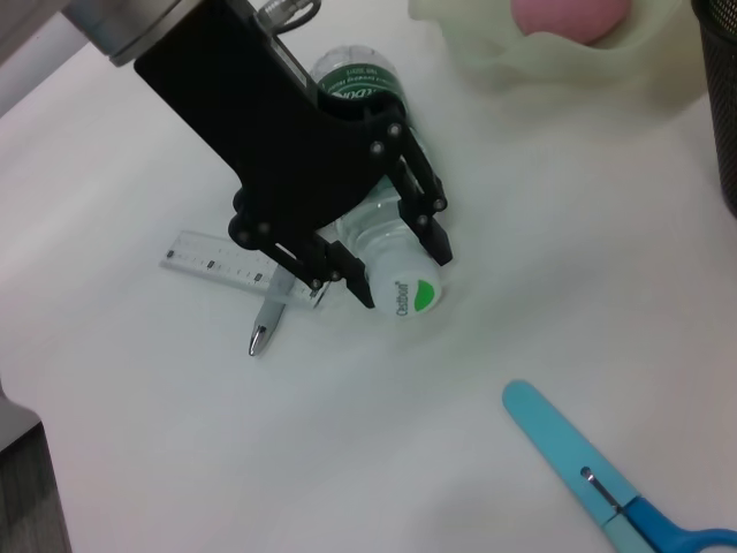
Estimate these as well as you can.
less depth (the surface at (525,298) vs the surface at (454,53)): surface at (525,298)
the surface at (597,19) observed depth (mm): 367
distance camera to the surface at (190,533) (mm): 337
camera range to the surface at (519,460) (mm): 283
the surface at (358,485) camera range (mm): 310
measured depth of the surface at (68,188) (mm): 586
the surface at (597,19)–the surface at (525,298) distance (mm): 158
measured distance the surface at (68,188) to the surface at (190,533) (mm): 360
